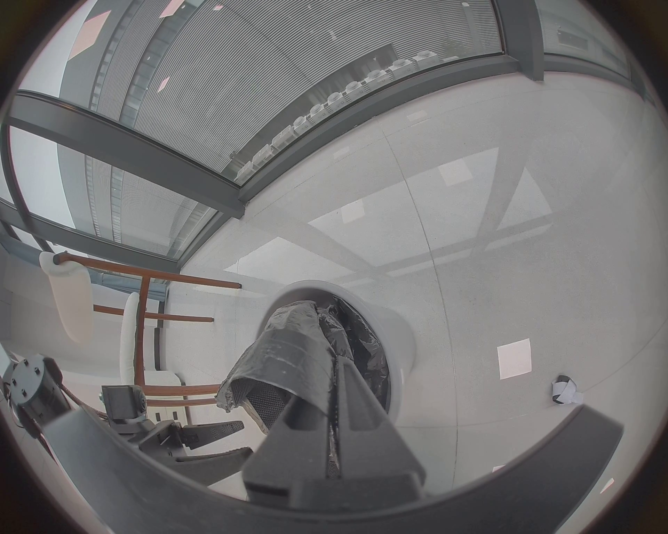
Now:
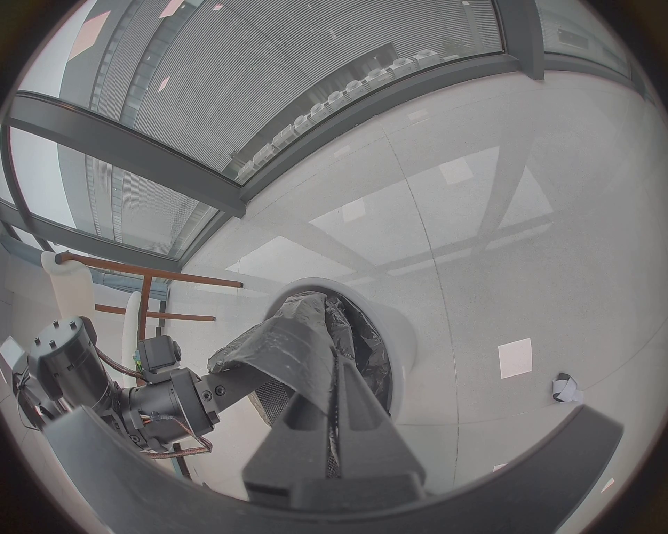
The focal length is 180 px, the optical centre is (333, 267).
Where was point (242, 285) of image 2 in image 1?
[241, 286]
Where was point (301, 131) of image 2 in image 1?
[300, 132]
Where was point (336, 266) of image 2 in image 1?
[335, 267]
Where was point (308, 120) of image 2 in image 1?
[308, 121]
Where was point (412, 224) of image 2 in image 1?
[411, 225]
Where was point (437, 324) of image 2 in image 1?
[436, 326]
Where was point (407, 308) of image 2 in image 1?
[406, 310]
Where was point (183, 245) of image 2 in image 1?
[182, 246]
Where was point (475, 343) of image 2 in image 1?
[474, 344]
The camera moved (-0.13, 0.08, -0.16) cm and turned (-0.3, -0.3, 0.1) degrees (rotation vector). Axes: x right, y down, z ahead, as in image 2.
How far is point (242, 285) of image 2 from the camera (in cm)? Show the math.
Match in image 1: (241, 286)
Lens distortion: too large to triangulate
Depth by eye ≈ 74.6 cm
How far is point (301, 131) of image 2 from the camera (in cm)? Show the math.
Match in image 1: (300, 132)
Lens distortion: too large to triangulate
Depth by eye ≈ 64.8 cm
